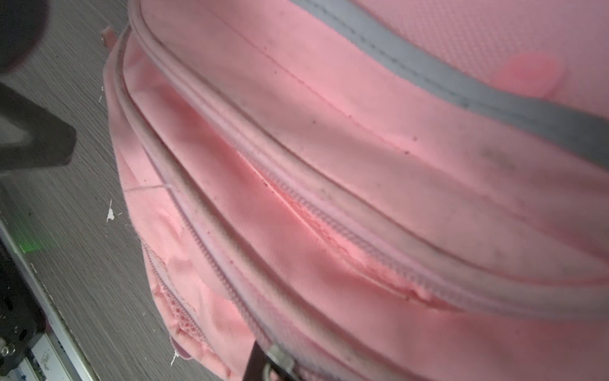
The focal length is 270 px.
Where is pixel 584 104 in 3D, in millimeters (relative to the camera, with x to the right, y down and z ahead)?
(68, -20, 75)

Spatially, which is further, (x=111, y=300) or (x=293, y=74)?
(x=111, y=300)

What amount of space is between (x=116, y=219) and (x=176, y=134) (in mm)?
214

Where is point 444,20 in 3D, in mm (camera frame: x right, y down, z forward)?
(38, -44, 81)

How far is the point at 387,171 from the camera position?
0.252 feet

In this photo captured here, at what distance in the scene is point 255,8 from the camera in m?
0.101

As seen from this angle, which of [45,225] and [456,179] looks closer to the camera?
[456,179]

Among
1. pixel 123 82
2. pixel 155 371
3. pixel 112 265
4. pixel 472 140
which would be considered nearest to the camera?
pixel 472 140

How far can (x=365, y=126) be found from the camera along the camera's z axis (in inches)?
3.23

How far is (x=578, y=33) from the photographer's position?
2.99 inches

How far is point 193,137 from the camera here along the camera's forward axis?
9.2cm

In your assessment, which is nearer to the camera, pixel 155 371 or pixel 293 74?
pixel 293 74

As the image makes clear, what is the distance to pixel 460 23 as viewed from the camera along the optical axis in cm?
8.0

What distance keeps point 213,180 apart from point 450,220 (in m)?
0.068

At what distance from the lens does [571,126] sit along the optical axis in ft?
0.246

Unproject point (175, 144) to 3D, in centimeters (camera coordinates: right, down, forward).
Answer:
(-4.5, -1.5, 9.1)

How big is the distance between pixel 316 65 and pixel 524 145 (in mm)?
60

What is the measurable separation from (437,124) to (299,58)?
0.152ft

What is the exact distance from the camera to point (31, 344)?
0.773 feet

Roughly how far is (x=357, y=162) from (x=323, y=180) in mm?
10

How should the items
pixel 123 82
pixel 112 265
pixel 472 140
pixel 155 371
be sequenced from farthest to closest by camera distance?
pixel 112 265 → pixel 155 371 → pixel 123 82 → pixel 472 140

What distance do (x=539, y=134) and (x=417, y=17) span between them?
1.72 inches

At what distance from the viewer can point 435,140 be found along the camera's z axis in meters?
0.077
